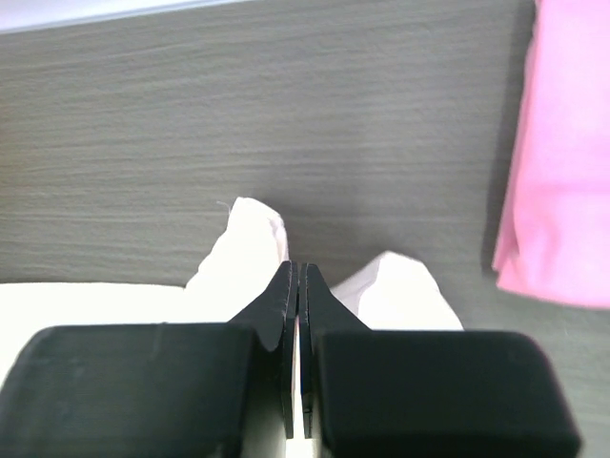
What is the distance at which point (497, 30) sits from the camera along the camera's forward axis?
0.919ft

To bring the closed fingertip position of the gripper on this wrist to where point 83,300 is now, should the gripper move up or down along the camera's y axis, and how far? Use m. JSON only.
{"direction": "down", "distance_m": 0.050}

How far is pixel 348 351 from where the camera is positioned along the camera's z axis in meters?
0.034

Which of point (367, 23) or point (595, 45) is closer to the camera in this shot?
point (595, 45)

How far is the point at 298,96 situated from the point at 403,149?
0.100 m

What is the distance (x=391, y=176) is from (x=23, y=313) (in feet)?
1.241

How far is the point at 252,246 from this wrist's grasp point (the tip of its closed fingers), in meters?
0.120

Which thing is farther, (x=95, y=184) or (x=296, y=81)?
(x=95, y=184)

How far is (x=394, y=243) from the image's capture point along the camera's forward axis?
28.0 centimetres

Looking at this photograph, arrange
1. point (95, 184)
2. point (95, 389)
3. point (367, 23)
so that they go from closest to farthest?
point (95, 389) < point (367, 23) < point (95, 184)

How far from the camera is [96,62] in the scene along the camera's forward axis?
383mm

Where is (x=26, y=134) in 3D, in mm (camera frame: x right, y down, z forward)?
(-302, -102, 397)

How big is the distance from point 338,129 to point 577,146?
6.37 inches

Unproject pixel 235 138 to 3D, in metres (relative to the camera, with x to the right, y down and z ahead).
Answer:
(-0.062, -0.078, 0.327)

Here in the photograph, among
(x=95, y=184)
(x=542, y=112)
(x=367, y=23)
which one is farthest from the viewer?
(x=95, y=184)

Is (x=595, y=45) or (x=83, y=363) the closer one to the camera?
(x=83, y=363)

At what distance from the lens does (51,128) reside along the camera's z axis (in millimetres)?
388

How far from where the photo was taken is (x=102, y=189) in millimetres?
360

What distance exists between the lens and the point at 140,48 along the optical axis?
1.212 ft

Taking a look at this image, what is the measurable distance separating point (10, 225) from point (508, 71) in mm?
488

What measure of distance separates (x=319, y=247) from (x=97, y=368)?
26.4 cm

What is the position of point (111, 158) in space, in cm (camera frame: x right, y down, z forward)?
(-19.0, -6.8, 36.2)

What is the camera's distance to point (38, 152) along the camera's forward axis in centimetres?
38.9

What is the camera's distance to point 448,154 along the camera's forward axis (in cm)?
27.8

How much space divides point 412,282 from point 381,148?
106 mm

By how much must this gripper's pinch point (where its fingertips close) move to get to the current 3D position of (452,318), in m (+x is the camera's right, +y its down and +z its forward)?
(0.104, 0.045, 0.110)

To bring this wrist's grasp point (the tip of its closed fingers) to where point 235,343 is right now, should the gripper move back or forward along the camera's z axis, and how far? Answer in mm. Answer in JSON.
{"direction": "back", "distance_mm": 112}
